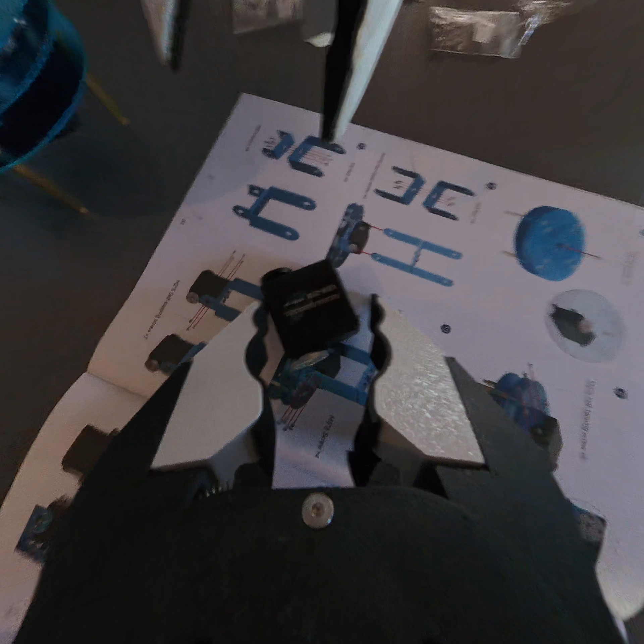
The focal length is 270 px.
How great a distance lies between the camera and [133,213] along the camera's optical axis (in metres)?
0.17

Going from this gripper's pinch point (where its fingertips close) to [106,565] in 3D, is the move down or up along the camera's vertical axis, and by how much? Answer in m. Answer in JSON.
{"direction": "down", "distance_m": 0.055}

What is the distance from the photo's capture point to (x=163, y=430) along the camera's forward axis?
0.226 feet

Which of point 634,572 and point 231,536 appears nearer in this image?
point 231,536

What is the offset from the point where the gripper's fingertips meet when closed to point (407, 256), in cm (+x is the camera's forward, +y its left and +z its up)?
(0.5, -5.2, 2.5)

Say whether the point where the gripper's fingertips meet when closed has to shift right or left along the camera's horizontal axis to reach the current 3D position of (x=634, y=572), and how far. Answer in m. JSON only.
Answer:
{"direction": "right", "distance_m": 0.139}

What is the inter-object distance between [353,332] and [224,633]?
109 millimetres

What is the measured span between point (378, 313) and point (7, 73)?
0.592 ft

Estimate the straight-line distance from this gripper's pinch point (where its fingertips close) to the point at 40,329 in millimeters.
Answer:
164

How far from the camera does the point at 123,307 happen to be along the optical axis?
0.521 feet

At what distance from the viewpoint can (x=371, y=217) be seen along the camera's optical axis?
0.539 ft

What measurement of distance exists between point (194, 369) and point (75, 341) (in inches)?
4.74

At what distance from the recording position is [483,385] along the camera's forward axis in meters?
0.14

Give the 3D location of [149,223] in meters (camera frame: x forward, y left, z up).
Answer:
(0.170, 0.108, 0.062)

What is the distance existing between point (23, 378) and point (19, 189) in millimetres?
127

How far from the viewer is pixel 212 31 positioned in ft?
0.66

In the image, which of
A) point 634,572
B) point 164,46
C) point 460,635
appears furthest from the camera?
point 634,572

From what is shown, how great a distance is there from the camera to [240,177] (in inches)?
6.84

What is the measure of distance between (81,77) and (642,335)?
0.32 meters

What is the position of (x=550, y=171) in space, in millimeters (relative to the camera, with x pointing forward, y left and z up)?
(166, -141, 93)

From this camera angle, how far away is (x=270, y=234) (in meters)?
0.17

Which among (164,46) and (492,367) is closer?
(164,46)

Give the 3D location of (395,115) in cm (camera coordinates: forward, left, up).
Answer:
(18.0, -4.9, 13.7)

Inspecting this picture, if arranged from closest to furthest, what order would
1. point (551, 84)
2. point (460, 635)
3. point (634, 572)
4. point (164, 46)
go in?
1. point (460, 635)
2. point (164, 46)
3. point (634, 572)
4. point (551, 84)

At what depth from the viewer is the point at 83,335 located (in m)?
0.16

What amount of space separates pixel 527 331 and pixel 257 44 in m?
0.27
